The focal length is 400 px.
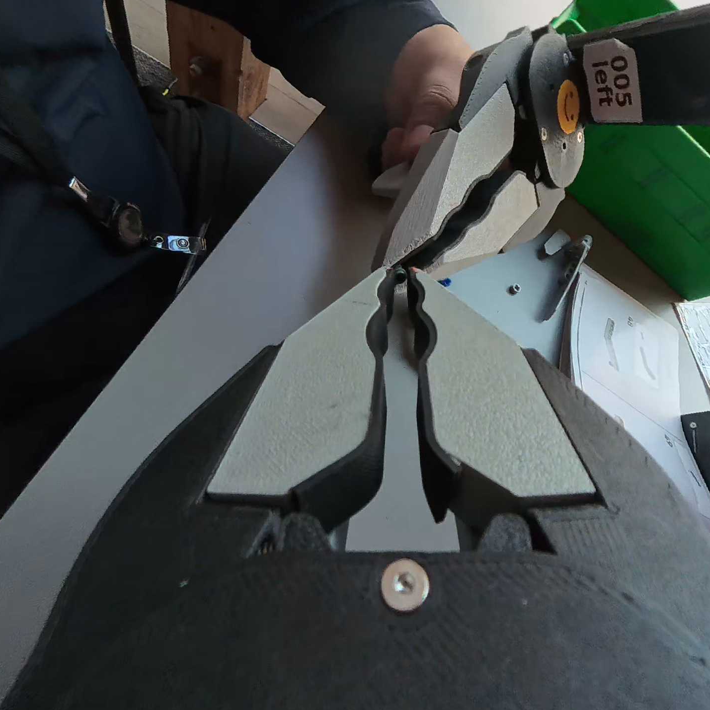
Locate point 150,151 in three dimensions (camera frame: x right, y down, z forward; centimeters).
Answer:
(-16.0, -16.4, 32.4)

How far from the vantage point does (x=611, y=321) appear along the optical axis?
30.9cm

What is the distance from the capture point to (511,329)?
27.8cm

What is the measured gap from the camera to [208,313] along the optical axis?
216mm

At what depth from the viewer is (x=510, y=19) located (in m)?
0.403

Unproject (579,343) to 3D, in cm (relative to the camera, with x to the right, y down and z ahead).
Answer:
(17.0, -1.0, 28.4)

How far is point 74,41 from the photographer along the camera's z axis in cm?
23.0

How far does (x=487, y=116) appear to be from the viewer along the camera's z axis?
0.153 metres

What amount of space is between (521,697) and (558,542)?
0.021 m

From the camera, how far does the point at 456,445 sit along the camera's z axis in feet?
0.238

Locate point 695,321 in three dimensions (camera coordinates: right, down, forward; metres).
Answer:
(0.338, -0.034, 0.356)

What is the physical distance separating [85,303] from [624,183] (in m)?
0.420

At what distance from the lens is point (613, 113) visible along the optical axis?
181 millimetres

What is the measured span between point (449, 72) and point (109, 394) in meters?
0.243

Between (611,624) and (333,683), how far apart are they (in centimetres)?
3.2

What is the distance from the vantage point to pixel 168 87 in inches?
42.31

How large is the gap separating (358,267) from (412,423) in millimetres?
102

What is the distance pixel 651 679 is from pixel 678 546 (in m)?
0.021
